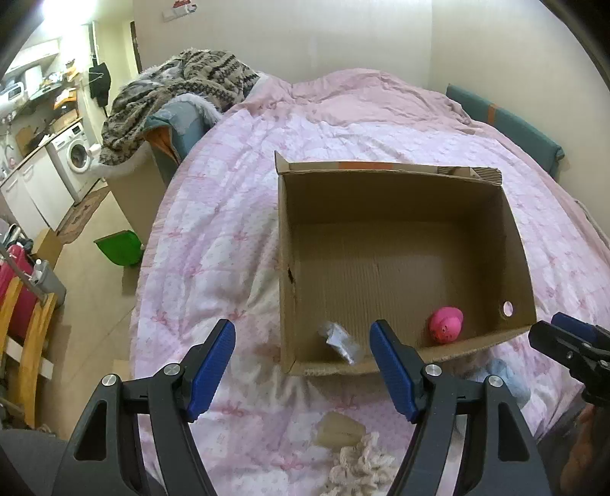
Is distance camera to the point at (447, 248) smaller than 14 cm? Answer yes or no. no
Which of the point at (135, 139) and the point at (193, 407) is at the front, depth-wise? The point at (193, 407) is closer to the camera.
what is distance of the point at (181, 134) to the camera Looks like 40.8 cm.
camera to the point at (368, 250) distance pls Approximately 30.0 cm.
